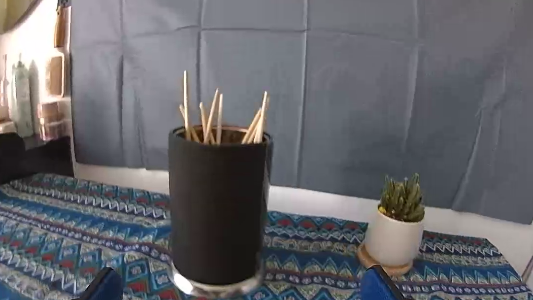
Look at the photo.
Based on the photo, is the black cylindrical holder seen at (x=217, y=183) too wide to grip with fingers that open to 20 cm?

no

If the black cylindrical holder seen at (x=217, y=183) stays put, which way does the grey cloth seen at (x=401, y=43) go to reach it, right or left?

left

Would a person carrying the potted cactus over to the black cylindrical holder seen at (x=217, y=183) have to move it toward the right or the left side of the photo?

left

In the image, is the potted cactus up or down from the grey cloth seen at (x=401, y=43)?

down

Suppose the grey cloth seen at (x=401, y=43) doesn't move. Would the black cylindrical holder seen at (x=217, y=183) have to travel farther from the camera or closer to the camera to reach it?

farther

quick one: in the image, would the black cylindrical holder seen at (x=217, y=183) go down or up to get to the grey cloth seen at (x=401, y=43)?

up

